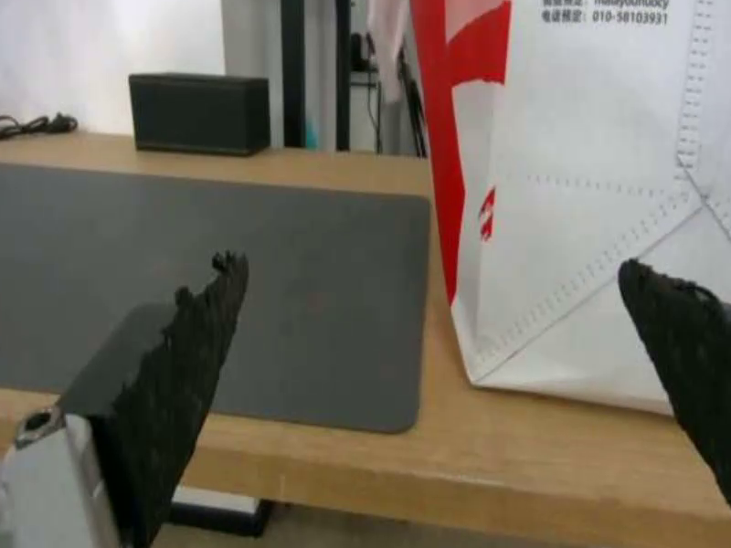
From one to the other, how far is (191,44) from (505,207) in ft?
2.624

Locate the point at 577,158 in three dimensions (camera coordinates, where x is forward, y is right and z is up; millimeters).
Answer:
(224, 111, 45)

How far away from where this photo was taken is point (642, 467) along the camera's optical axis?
23.5cm

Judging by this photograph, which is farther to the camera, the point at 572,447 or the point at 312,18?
the point at 312,18

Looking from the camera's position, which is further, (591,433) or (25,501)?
(591,433)

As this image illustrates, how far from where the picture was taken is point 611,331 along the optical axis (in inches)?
9.22

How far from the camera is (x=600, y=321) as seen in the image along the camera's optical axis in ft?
0.772

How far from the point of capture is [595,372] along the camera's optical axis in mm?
243

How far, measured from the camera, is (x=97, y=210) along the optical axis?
1.801 feet

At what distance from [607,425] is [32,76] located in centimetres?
111.0

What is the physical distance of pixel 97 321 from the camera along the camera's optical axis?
359mm

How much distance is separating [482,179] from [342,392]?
0.434 ft

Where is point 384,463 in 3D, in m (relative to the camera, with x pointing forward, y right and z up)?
(0.243, 0.011, -0.078)

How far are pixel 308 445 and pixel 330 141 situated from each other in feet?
4.266

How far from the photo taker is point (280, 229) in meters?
0.511

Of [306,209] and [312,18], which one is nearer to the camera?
[306,209]

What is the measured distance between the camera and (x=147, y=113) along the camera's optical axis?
775mm
